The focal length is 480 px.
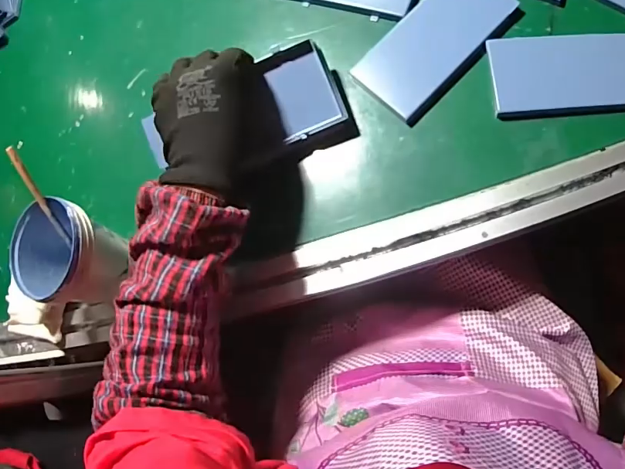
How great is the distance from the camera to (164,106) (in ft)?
1.21

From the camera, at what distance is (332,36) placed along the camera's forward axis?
0.45 metres

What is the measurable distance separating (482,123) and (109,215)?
1.304 feet

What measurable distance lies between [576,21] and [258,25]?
1.109ft

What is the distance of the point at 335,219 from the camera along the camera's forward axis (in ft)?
1.39

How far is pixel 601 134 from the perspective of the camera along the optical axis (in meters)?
0.36

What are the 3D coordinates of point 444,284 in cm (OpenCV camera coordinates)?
(14.1, 5.6, 49.8)

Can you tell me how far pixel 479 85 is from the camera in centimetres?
39.5

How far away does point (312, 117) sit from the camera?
0.41m

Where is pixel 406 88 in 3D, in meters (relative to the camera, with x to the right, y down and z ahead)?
(0.085, -0.132, 0.412)

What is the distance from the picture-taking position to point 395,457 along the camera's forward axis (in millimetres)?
243

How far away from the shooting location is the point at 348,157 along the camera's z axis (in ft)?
1.40

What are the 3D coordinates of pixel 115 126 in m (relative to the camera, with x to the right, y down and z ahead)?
(-0.233, -0.118, 0.514)

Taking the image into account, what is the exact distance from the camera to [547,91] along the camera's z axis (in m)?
0.37
